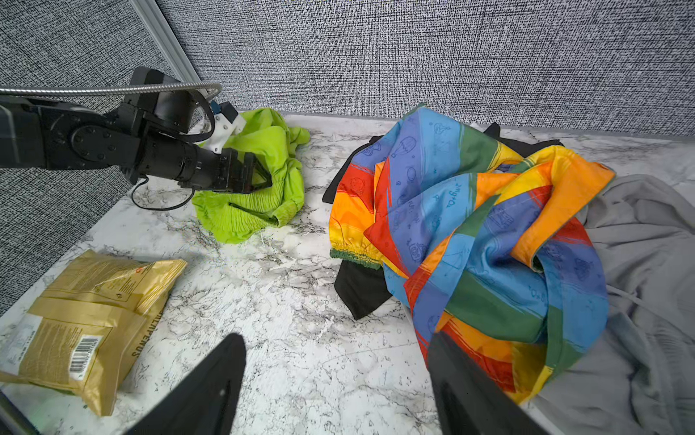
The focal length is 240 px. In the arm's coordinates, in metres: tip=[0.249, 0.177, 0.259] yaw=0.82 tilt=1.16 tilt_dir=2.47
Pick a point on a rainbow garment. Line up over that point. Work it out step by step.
Rainbow garment: at (452, 212)
Going straight down, the gripper lands at: (372, 397)
Offset right in the picture: about 0.110 m
Offset up in the picture: about 0.145 m
Picture right, in the arm's axes = (cos(yaw), sin(yaw)) = (cos(0.82), sin(0.82)) = (0.682, 0.731)
Picture up, in the arm's axes = (-sin(yaw), cos(yaw)) = (-0.731, 0.682)
Move = offset right * picture right + offset up * picture up = 0.110 * (0.682, 0.731) + 0.145 * (-0.731, 0.682) = (-0.031, 0.179) m
Goal = tip + move = (0.249, 0.177) + (-0.031, 0.179) = (0.218, 0.356) m
Length of the move = sqrt((-0.031)^2 + 0.179^2) = 0.182 m
Lined up before moving (within 0.02 m)? 0.182 >= 0.02, so no
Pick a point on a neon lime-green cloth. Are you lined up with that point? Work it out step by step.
Neon lime-green cloth: at (232, 215)
Going straight down, the gripper lands at: (372, 397)
Offset right in the picture: about -0.227 m
Offset up in the picture: about 0.256 m
Picture right, in the arm's axes = (cos(yaw), sin(yaw)) = (cos(0.82), sin(0.82)) = (0.682, 0.731)
Picture up, in the arm's axes = (-sin(yaw), cos(yaw)) = (-0.731, 0.682)
Move = offset right * picture right + offset up * picture up = -0.227 * (0.682, 0.731) + 0.256 * (-0.731, 0.682) = (-0.342, 0.009) m
Goal = tip + move = (0.249, 0.177) + (-0.342, 0.009) = (-0.093, 0.186) m
Length of the move = sqrt((-0.342)^2 + 0.009^2) = 0.342 m
Lined up (within 0.02 m)? 0.342 >= 0.02, so no
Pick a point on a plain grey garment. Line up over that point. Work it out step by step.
Plain grey garment: at (626, 390)
Going straight down, the gripper lands at: (372, 397)
Offset right in the picture: about 0.250 m
Offset up in the picture: about -0.001 m
Picture right, in the arm's axes = (cos(yaw), sin(yaw)) = (cos(0.82), sin(0.82)) = (0.682, 0.731)
Picture up, in the arm's axes = (-sin(yaw), cos(yaw)) = (-0.731, 0.682)
Move = offset right * picture right + offset up * picture up = 0.250 * (0.682, 0.731) + (-0.001) * (-0.731, 0.682) = (0.171, 0.182) m
Goal = tip + move = (0.249, 0.177) + (0.171, 0.182) = (0.420, 0.359) m
Length of the move = sqrt(0.171^2 + 0.182^2) = 0.250 m
Lined up before moving (within 0.02 m)? 0.250 >= 0.02, so no
